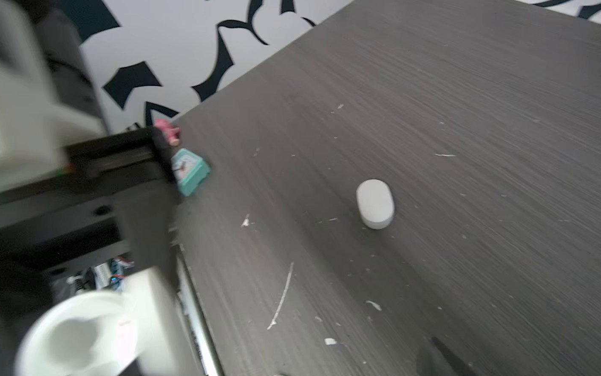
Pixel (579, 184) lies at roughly 331 mm from the camera.
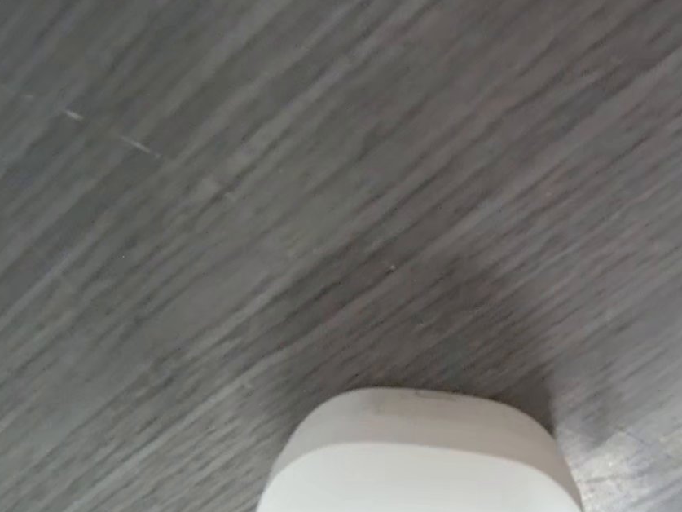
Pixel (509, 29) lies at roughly 92 mm from the camera.
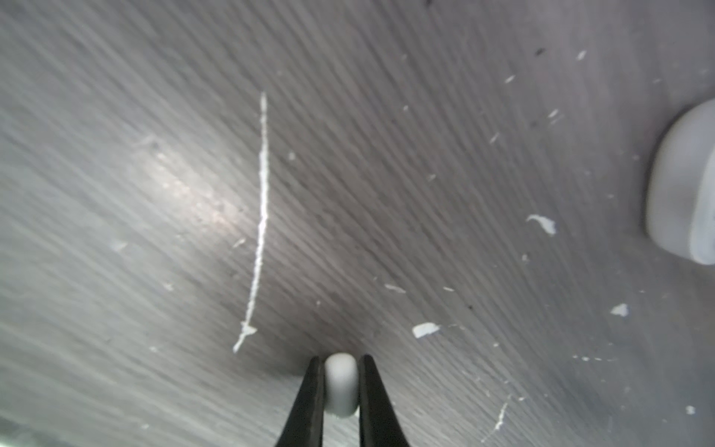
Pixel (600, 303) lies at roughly 118 mm from the camera.
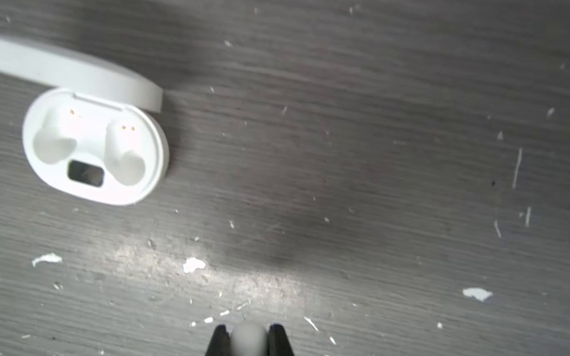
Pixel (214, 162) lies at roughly 127 mm from the camera.
